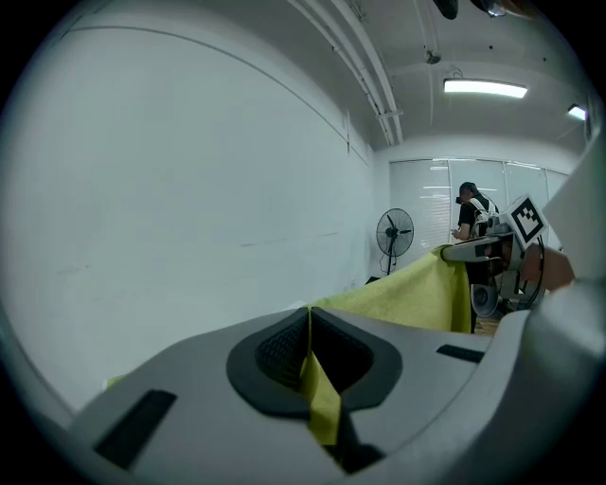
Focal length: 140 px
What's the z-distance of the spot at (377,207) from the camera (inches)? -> 92.9
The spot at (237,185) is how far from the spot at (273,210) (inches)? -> 9.2
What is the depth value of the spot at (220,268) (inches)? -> 21.7
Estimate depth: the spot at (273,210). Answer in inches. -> 29.7
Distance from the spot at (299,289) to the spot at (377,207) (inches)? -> 84.2
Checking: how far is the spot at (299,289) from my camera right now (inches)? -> 38.1
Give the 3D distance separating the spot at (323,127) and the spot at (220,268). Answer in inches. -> 51.9
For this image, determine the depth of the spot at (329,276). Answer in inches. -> 50.4
